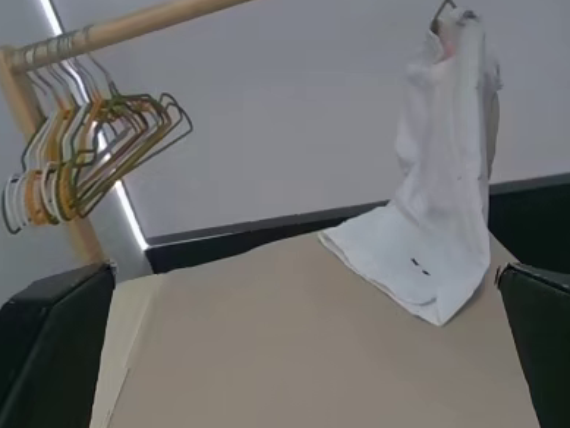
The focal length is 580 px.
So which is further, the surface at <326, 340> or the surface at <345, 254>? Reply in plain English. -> The surface at <345, 254>.
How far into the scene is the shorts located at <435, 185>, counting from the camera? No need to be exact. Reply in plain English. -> 587 mm, roughly.
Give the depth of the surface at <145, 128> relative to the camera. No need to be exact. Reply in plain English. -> Approximately 796 mm.
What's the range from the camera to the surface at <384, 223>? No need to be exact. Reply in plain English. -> Close to 698 mm.
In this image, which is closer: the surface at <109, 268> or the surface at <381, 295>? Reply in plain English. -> The nearer one is the surface at <109, 268>.
